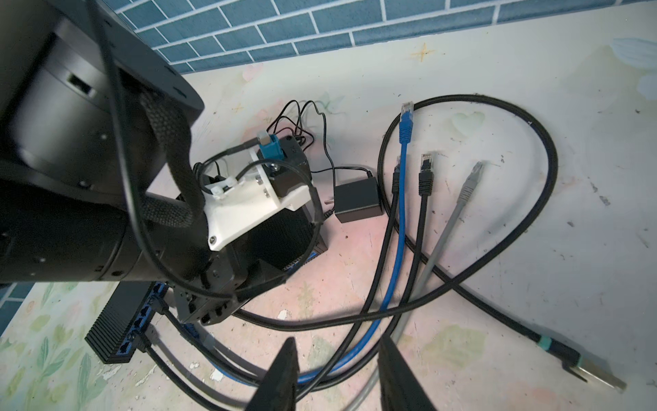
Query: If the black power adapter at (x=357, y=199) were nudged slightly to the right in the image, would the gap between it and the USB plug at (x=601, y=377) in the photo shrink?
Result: yes
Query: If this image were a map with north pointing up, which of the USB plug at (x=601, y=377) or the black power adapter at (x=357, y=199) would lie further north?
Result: the black power adapter
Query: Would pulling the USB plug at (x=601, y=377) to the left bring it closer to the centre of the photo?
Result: yes
